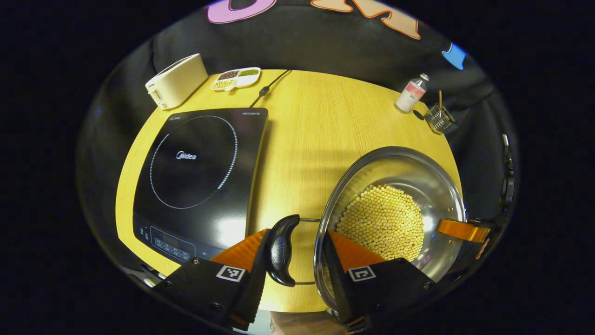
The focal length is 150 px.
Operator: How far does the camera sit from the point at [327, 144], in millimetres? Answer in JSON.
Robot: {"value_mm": 287}
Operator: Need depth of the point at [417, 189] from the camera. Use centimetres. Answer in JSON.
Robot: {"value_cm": 19}
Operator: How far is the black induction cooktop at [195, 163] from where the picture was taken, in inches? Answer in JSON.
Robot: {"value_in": 8}
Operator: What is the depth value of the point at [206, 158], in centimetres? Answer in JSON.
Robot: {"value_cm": 20}
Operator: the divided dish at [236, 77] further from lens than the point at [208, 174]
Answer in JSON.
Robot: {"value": true}
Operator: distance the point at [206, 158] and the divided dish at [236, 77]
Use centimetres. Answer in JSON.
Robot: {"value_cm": 36}
